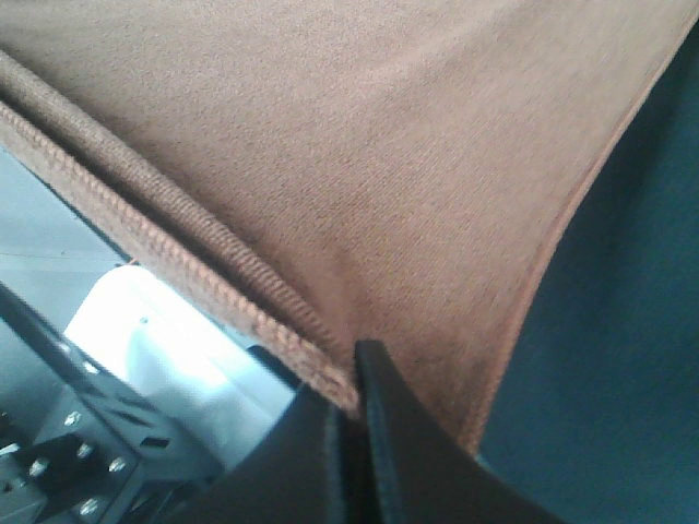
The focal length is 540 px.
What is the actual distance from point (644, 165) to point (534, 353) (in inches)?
5.38

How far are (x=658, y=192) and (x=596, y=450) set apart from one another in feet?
0.539

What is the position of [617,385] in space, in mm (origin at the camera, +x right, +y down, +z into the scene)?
(165, 88, 341)

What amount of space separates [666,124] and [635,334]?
0.431 ft

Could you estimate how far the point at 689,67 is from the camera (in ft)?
1.118

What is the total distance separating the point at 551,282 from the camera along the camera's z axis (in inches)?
14.02

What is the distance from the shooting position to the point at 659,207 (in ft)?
1.116

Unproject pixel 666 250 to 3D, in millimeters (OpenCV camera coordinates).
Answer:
(193, 4, 337)

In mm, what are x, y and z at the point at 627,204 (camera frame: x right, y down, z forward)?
(174, -24, 346)

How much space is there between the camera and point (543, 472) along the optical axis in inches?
13.85

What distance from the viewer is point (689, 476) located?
327 millimetres

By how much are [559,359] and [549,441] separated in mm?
53

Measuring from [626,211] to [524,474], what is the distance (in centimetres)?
18.0

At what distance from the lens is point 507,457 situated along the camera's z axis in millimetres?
359

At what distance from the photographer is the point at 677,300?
333mm

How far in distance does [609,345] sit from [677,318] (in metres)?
0.041

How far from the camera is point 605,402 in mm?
343

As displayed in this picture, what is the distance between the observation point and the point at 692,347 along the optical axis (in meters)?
0.328
